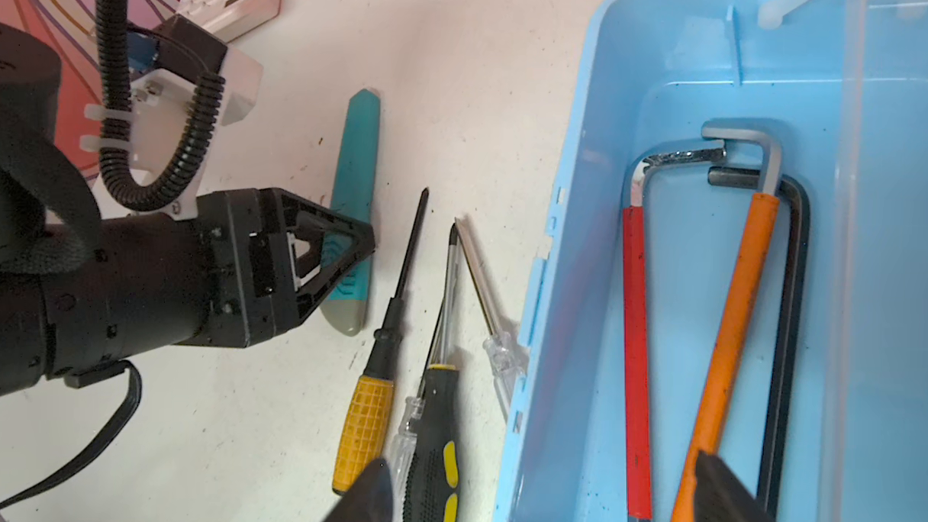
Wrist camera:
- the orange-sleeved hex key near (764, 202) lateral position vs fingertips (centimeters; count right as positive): 10.2
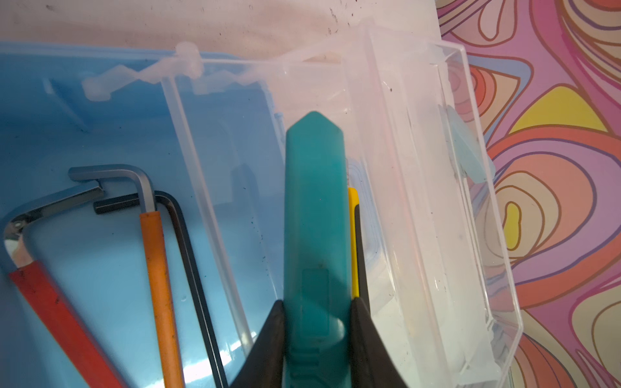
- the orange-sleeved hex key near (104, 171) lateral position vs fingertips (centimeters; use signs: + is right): -13.4
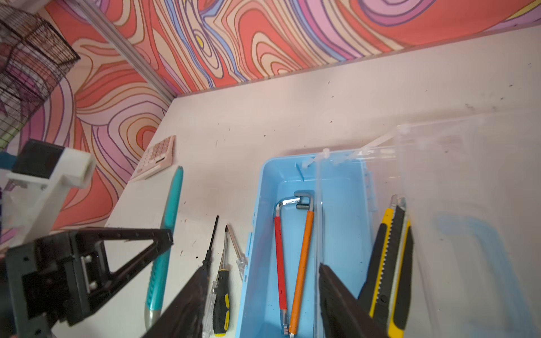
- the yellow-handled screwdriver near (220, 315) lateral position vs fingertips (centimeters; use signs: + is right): -5.7
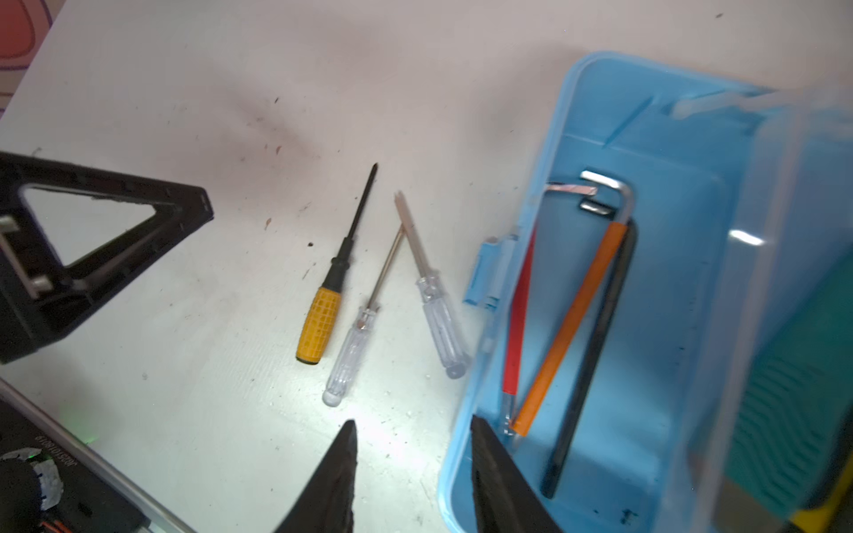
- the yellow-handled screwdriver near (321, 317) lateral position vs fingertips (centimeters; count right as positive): -6.5
